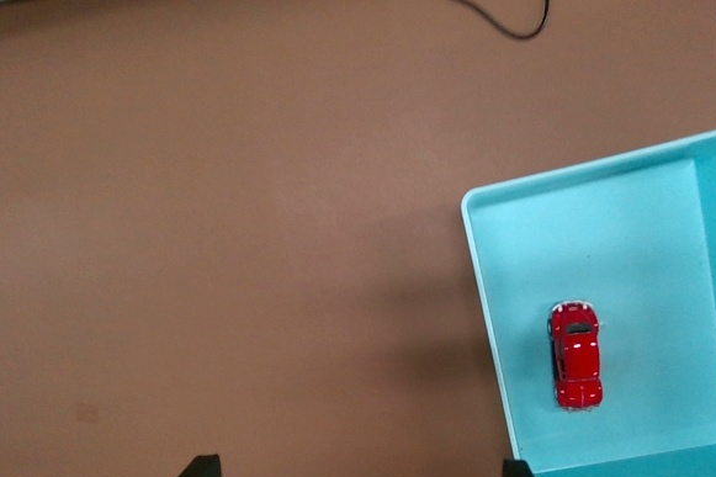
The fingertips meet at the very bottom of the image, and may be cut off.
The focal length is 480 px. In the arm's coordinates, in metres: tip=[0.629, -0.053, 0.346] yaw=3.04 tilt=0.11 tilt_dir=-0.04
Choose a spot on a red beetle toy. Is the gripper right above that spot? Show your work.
Red beetle toy: at (574, 355)
Where the gripper would land: (421, 313)
Gap right in the picture ≈ 0.149 m
Gap up in the picture ≈ -0.036 m
Picture right, in the arm's axes = (cos(yaw), sin(yaw)) = (cos(3.04), sin(3.04)) = (-0.995, 0.101)
Picture up, in the arm's axes = (-sin(yaw), cos(yaw)) = (-0.101, -0.995)
Move = gap right · picture right + gap up · picture up = 0.149 · (-0.995, 0.101) + (-0.036) · (-0.101, -0.995) = (-0.145, 0.051) m
New position = tip + move = (0.629, -0.053) + (-0.145, 0.051) = (0.484, -0.002) m
Distance to move = √((-0.145)² + 0.051²) = 0.154 m
Lined up (within 0.02 m)? 0.154 ≥ 0.02, so no
